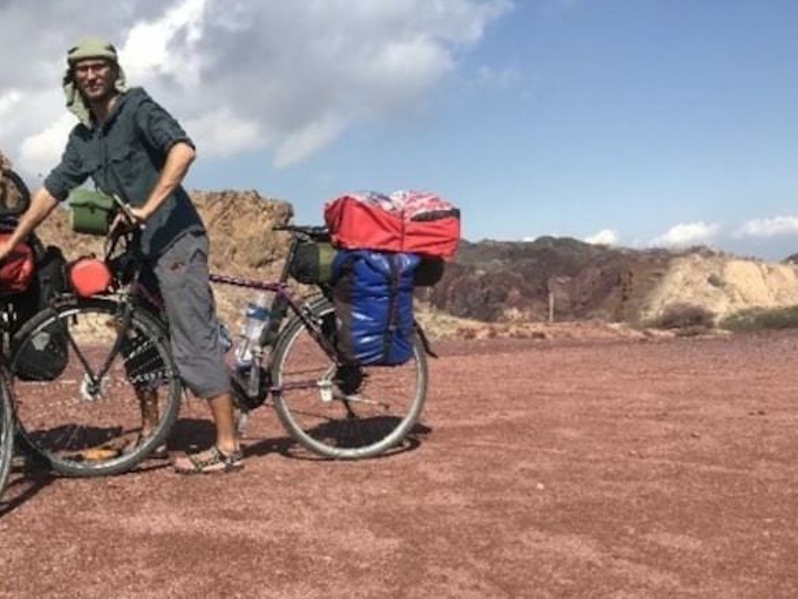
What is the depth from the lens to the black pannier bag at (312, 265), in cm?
524.2
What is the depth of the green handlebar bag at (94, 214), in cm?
455.9
